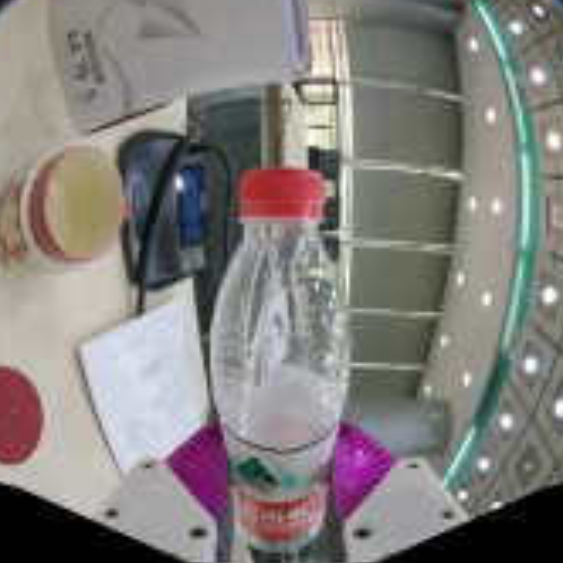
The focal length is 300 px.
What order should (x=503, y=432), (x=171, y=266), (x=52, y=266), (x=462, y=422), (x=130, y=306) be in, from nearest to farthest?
1. (x=52, y=266)
2. (x=130, y=306)
3. (x=171, y=266)
4. (x=503, y=432)
5. (x=462, y=422)

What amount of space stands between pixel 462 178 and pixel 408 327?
2944 millimetres

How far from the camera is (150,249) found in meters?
0.326

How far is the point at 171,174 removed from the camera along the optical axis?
0.328 meters

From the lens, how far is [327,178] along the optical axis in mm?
3990

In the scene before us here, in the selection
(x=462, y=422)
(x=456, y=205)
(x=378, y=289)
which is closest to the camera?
(x=462, y=422)

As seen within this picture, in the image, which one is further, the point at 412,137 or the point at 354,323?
the point at 354,323

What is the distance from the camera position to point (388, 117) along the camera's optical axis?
375.2cm

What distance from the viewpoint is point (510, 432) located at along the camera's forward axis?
6.623ft

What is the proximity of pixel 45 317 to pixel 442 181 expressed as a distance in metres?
5.005

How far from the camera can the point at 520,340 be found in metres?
2.250

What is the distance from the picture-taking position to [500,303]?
8.990ft

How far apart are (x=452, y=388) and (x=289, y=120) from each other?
4.408 m

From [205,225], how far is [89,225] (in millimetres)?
246

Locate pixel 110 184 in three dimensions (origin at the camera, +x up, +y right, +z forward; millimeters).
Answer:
(70, -120, 175)

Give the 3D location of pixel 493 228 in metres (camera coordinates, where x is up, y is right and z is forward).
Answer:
(0.708, 2.615, 2.931)

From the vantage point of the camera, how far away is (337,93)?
12.043ft

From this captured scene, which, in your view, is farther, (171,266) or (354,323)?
(354,323)

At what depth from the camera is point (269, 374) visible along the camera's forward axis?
8.5 centimetres

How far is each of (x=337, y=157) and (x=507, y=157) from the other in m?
2.318

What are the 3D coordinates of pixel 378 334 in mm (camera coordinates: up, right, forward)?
(-990, 1861, 5432)

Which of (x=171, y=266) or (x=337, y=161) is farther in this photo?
(x=337, y=161)

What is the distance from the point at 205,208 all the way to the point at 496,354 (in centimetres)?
364.1
